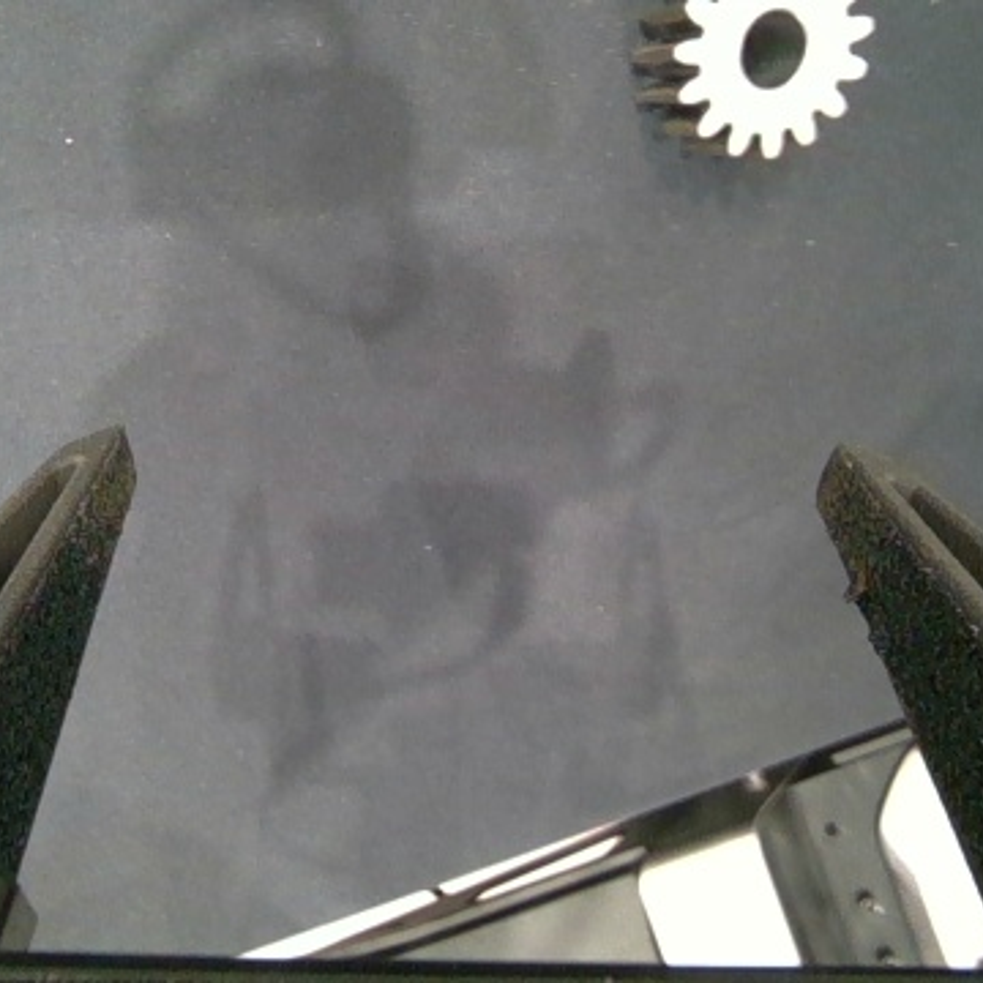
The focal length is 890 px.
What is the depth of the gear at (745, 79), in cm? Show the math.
True span ≈ 4.4 cm
Opposite edges: (648, 79), (861, 79)
Span in pixels = 861 - 648 = 213 px
Distance = focal length · true span / span in pixels = 890 · 4.4 / 213 = 18.4 cm
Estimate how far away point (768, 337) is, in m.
0.235
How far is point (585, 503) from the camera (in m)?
0.248
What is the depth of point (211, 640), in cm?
24.8
